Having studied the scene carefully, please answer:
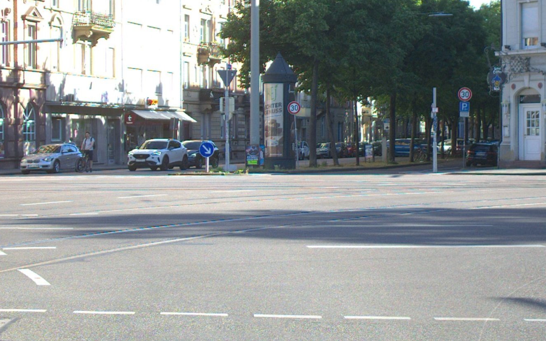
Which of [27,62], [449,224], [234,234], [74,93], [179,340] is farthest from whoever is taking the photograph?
[74,93]

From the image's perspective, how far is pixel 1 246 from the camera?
55.2ft

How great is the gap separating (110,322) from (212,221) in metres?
10.8

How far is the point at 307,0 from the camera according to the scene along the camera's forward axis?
218 feet

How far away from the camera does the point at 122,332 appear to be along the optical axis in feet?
32.4

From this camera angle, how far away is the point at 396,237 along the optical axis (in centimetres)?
1853

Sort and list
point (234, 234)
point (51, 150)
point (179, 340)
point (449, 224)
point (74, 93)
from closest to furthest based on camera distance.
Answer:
point (179, 340)
point (234, 234)
point (449, 224)
point (51, 150)
point (74, 93)

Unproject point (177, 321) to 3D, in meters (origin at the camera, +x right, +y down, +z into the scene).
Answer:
(-0.72, 1.13, 10.60)

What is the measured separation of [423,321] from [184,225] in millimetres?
9970

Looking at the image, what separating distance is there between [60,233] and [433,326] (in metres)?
9.14

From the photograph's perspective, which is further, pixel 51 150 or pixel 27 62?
pixel 27 62

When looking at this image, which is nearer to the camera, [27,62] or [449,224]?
[449,224]

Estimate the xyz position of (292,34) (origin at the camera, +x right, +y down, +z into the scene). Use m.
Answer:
(0.93, -6.59, 68.37)

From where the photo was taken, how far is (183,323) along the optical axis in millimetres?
10605

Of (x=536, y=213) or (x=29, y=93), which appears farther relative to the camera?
(x=29, y=93)

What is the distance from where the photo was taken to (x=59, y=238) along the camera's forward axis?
18.0m

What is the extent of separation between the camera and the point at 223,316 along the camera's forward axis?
10.9 m

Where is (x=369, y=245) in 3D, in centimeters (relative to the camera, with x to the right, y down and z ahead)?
(119, 92, 1733)

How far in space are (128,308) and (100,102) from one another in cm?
6901

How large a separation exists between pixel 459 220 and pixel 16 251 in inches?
315

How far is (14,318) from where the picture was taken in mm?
10541

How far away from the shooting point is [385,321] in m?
10.8

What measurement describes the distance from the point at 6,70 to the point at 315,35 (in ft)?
52.6
